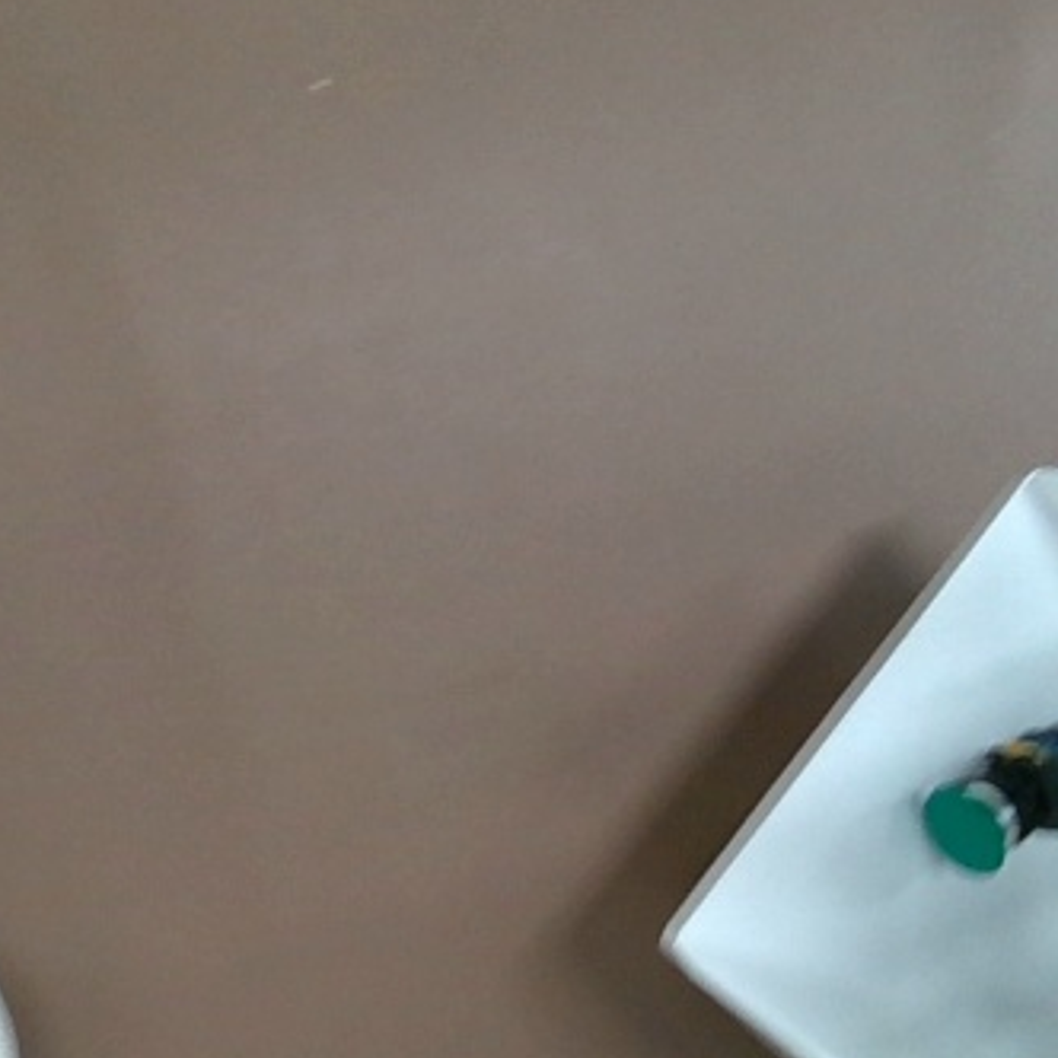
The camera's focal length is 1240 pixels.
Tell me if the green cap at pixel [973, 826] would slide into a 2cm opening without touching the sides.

nope

